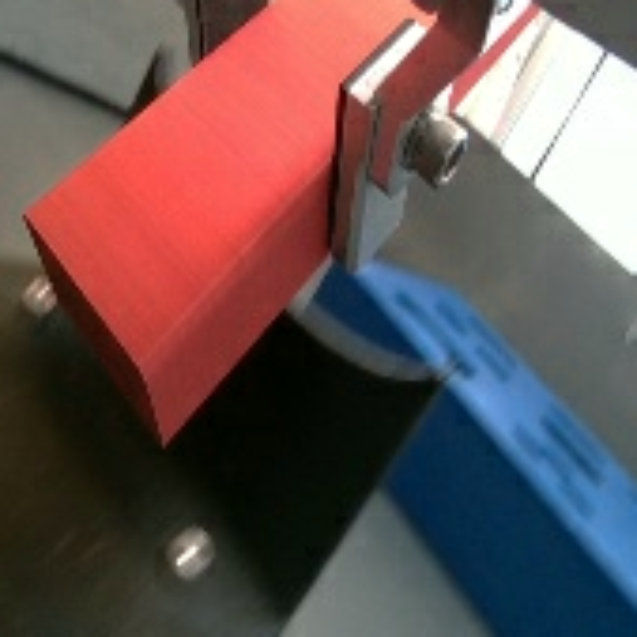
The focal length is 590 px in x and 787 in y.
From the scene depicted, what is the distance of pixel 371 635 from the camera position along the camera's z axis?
0.660 ft

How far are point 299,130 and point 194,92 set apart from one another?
2.4 centimetres

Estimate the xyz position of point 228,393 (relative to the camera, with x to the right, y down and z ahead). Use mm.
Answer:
(-26, 16, 170)

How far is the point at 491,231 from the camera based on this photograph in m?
0.571

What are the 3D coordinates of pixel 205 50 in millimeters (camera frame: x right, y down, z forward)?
(-27, -48, 136)

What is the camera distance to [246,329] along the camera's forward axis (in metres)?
0.124

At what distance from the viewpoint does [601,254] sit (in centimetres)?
54.6

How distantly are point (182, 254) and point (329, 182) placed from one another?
0.111ft

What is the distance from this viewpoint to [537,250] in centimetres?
55.9

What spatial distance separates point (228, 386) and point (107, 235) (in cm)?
6.9

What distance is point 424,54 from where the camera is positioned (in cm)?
10.5

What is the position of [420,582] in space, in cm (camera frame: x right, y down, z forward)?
(4.1, 8.0, 24.9)

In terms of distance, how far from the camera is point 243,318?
119 millimetres

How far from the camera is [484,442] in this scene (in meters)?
0.262

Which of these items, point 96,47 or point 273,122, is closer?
point 273,122

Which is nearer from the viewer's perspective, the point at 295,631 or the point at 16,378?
the point at 16,378

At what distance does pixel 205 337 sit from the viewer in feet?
0.357

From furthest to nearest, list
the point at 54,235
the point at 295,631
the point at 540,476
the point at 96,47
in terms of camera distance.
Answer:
the point at 96,47
the point at 540,476
the point at 295,631
the point at 54,235

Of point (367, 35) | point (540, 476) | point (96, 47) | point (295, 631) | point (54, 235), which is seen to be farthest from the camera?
point (96, 47)

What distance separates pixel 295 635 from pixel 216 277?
103mm

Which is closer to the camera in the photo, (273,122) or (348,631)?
(273,122)

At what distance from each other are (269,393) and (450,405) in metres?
0.127
